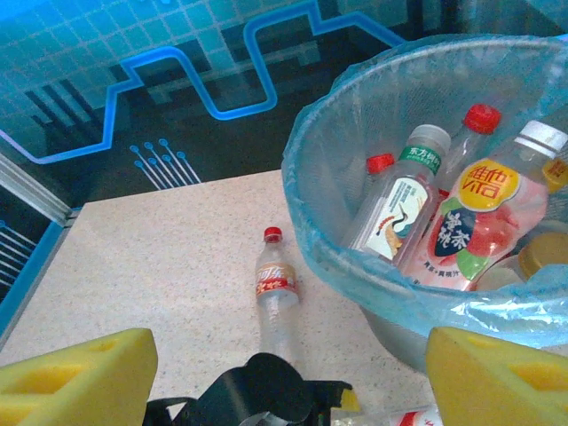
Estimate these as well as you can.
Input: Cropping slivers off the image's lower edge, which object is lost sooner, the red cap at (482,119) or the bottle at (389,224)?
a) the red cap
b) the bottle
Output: b
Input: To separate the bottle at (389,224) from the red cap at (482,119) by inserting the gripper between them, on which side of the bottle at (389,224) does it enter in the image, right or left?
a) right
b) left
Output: a
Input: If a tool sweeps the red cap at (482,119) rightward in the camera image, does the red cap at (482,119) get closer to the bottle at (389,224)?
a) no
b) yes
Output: a
